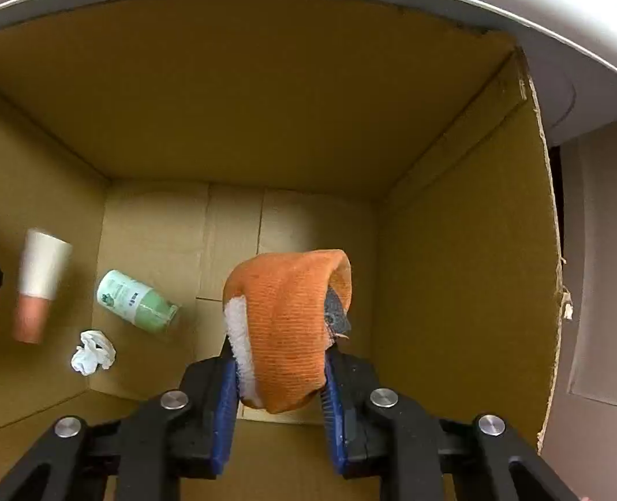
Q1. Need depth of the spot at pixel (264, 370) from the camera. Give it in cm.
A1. 9.2 centimeters.

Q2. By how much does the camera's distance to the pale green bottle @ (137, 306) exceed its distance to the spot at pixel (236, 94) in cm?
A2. 13.5 centimeters.

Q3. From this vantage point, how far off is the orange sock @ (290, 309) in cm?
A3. 9.4 centimeters.

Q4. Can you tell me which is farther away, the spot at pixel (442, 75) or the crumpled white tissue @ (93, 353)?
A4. The crumpled white tissue @ (93, 353).

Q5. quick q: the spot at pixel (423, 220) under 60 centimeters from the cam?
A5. Yes.

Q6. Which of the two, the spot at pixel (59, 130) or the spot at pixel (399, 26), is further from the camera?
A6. The spot at pixel (59, 130).

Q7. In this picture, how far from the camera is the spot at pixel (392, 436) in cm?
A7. 6.6 centimeters.

